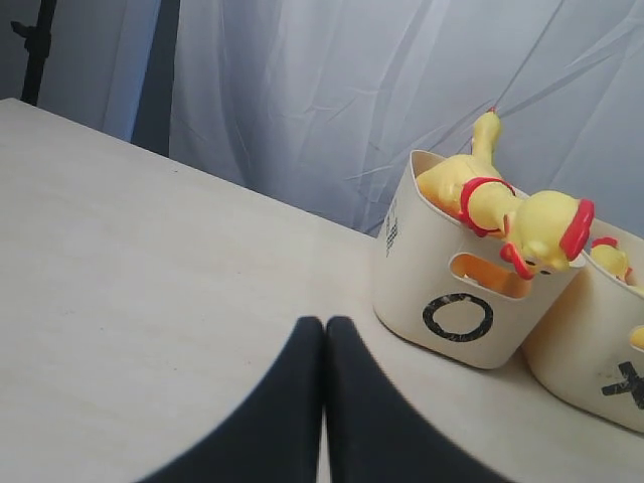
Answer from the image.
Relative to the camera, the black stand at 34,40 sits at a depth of 734 mm.
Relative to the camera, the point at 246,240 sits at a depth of 575 mm.
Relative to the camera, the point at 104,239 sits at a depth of 481 mm.
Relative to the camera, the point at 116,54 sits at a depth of 1016 mm.
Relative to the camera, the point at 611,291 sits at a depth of 476 mm.
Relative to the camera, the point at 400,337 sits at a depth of 511 mm.
